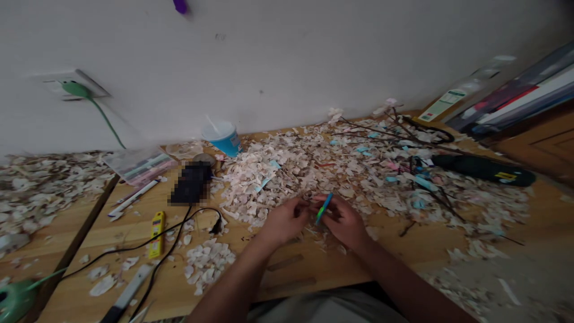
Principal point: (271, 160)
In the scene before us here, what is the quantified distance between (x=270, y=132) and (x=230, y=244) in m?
0.483

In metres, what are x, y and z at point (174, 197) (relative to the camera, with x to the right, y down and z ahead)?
(-0.265, 0.132, 0.387)

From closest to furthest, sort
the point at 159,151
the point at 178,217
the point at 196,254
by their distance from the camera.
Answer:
the point at 196,254 → the point at 178,217 → the point at 159,151

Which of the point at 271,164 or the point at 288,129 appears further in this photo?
the point at 288,129

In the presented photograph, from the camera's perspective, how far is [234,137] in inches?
15.52

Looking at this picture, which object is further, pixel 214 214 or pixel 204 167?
pixel 204 167

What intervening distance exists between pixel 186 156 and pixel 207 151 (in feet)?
0.237

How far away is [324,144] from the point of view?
18.93 inches

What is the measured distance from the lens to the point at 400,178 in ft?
1.194

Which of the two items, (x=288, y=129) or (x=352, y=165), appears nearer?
(x=352, y=165)

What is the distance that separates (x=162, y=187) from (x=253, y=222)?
32.6 cm

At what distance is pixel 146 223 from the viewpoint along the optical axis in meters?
0.374

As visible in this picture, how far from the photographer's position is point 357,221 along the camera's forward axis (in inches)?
10.47

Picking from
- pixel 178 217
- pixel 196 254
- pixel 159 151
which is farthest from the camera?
pixel 159 151

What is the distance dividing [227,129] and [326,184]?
0.334 metres

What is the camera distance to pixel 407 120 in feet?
1.764

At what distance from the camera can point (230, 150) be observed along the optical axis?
43.5 cm

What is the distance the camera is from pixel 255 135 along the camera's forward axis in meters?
0.559

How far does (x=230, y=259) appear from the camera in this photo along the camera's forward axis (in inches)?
12.26

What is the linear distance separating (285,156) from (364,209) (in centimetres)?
26.1

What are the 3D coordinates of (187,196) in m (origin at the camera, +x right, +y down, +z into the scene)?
(-0.228, 0.129, 0.386)

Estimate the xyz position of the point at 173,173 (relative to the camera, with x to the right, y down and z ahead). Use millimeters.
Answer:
(-316, 52, 454)

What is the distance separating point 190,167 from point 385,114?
28.39 inches
